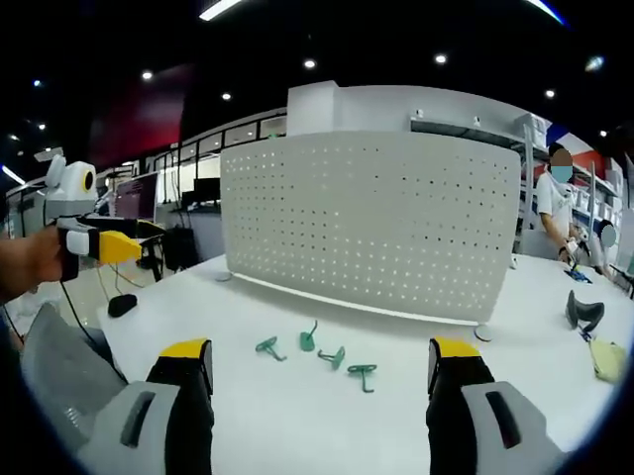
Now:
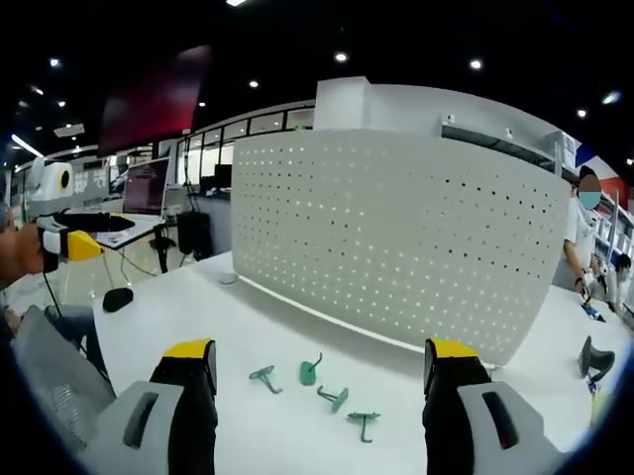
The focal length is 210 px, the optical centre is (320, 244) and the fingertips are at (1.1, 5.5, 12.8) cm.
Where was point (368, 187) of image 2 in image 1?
[345, 183]
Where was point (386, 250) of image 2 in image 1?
[366, 236]
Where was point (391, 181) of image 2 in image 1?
[366, 176]
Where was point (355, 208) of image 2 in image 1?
[333, 200]
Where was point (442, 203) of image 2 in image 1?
[414, 192]
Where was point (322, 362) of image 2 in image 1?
[317, 329]
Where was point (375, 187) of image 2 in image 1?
[352, 182]
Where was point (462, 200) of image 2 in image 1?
[432, 188]
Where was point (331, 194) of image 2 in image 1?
[311, 190]
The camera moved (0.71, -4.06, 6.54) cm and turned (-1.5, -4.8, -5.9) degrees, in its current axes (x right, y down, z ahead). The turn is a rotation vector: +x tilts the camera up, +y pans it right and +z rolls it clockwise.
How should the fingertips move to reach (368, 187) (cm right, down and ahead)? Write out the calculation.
Same point in image 1: (345, 183)
Lens distortion: small
Without the rotation = (345, 183) rotated by (1.5, 4.8, 5.9) degrees = (370, 180)
Parallax in y = 180 - 187 = -7 px, too small to triangulate
Depth by eye ≈ 32.1 cm
Right of the camera ≈ 7.6 cm
Down from the camera ≈ -9.2 cm
From the fingertips = (right, down, depth) - fingertips = (7.6, -9.2, 32.1) - (1.1, 5.5, 12.8) = (6.5, -14.7, 19.3) cm
Would closing now pinch that exact spot? no
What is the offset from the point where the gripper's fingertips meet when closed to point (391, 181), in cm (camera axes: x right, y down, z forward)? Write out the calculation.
Same point in image 1: (366, 176)
Lens distortion: too large to triangulate
Depth by eye ≈ 29.9 cm
Right of the camera ≈ 11.0 cm
Down from the camera ≈ -9.8 cm
From the fingertips = (right, down, depth) - fingertips = (11.0, -9.8, 29.9) - (1.1, 5.5, 12.8) = (9.9, -15.3, 17.1) cm
Would closing now pinch that exact spot? no
